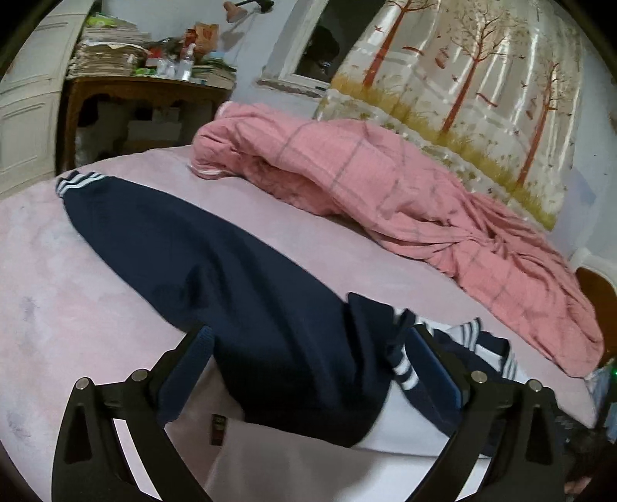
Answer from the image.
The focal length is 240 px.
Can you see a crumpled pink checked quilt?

yes

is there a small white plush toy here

no

